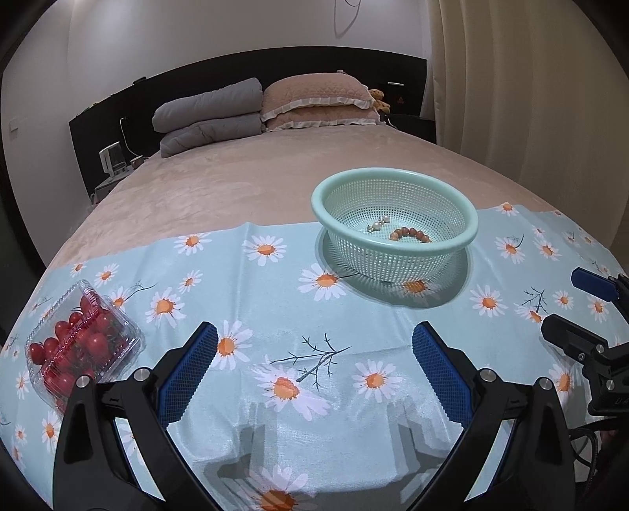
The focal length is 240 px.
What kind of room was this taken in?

It was taken in a bedroom.

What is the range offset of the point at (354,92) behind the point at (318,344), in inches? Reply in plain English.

It's 37.3 inches farther away.

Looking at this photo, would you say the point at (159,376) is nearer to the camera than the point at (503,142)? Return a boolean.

true

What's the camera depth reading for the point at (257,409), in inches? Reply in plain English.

It's 6.4 inches away.

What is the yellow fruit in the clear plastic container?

The fruit is red, not yellow.

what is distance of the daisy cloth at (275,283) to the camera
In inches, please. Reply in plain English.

The camera is 10.8 inches from the daisy cloth at (275,283).

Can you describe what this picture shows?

Black gripper arms with blue pads reach over a light blue daisy-print cloth at the end of a bed, where a clear container of red fruit and a mint-green basket with small beaded items sit, with pillows in the background.

